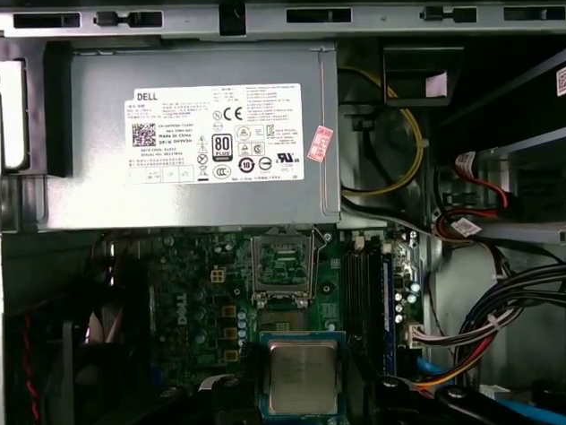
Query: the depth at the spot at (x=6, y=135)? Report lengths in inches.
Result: 5.6 inches.
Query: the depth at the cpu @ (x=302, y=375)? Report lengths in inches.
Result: 5.9 inches.
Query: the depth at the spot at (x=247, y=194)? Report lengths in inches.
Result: 6.1 inches.
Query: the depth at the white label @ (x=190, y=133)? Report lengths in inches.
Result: 6.1 inches.
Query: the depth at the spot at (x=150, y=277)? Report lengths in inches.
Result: 11.6 inches.
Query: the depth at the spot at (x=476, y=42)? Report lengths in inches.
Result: 6.2 inches.
